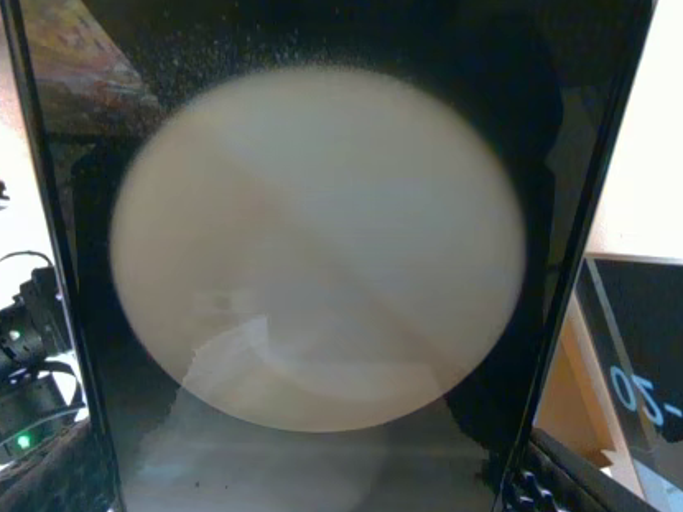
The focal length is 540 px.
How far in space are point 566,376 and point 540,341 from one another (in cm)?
109.4

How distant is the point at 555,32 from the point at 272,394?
0.06m

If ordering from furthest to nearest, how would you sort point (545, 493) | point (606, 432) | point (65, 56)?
1. point (606, 432)
2. point (545, 493)
3. point (65, 56)

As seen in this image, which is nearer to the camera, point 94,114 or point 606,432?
point 94,114

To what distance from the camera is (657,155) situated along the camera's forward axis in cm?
62.2

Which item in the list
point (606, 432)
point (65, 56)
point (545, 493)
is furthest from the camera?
point (606, 432)

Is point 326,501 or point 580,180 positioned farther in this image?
point 326,501

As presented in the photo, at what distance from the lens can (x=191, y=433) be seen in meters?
0.08

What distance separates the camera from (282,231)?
70 mm

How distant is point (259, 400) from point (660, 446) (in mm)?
1121

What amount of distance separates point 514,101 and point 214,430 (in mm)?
65

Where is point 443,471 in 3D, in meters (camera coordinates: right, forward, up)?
(0.017, 0.090, -0.036)

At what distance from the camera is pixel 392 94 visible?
0.07m

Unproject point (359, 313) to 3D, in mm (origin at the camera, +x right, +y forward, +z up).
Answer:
(2, 75, -8)

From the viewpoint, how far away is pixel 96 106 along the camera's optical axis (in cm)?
6.4

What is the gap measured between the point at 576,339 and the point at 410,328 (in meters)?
1.12

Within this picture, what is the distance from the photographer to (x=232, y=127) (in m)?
0.07

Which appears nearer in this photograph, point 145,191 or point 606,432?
point 145,191

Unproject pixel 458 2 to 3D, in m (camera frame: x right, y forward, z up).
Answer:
(0.013, 0.061, 0.029)

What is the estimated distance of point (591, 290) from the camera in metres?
1.04

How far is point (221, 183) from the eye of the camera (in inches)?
2.67

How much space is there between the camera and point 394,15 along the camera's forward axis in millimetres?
62
